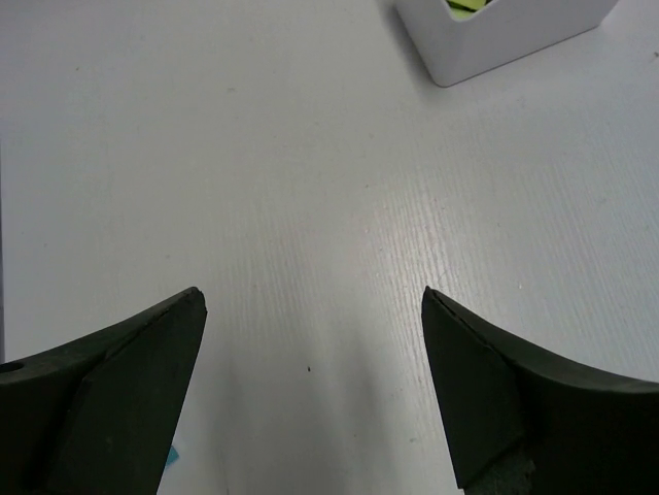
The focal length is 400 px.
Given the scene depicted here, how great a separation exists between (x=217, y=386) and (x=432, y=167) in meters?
0.22

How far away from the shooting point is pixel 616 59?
307 millimetres

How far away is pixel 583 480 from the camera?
60 millimetres

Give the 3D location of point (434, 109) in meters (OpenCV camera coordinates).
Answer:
(0.081, -0.111, 0.311)

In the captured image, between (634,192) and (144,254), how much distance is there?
0.36 meters

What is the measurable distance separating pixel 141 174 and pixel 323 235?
156mm

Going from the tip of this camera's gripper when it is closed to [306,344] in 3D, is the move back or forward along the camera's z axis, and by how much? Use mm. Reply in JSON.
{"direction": "forward", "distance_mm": 135}

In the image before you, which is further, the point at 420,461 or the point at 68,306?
the point at 68,306

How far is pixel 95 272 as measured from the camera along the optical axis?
1.010 ft

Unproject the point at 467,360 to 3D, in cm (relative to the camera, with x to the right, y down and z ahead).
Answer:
(3.5, 2.7, 10.1)

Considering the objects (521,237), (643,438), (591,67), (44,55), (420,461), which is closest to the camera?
(643,438)

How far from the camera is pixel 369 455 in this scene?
0.874 feet

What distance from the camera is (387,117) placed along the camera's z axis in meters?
0.31

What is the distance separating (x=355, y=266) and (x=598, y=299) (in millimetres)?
168

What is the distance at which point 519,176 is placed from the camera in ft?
0.97

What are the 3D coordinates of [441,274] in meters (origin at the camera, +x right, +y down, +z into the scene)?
(0.079, 0.015, 0.286)

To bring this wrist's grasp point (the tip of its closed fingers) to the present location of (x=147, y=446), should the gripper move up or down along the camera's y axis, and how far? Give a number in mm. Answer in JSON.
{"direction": "down", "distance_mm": 33}

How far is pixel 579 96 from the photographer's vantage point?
0.30 metres

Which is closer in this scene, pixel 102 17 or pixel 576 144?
pixel 576 144

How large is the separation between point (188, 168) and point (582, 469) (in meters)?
0.32

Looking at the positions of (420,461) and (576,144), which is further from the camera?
(576,144)

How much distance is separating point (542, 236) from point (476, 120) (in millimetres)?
100

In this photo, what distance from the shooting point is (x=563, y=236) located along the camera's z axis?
0.932 ft

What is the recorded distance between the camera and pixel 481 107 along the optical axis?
30.8 centimetres

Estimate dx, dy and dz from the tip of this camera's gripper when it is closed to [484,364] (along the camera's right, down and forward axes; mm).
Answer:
(41, 8, -59)

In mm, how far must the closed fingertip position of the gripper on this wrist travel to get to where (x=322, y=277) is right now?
143

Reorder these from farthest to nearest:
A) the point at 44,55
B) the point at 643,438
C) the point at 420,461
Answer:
1. the point at 44,55
2. the point at 420,461
3. the point at 643,438
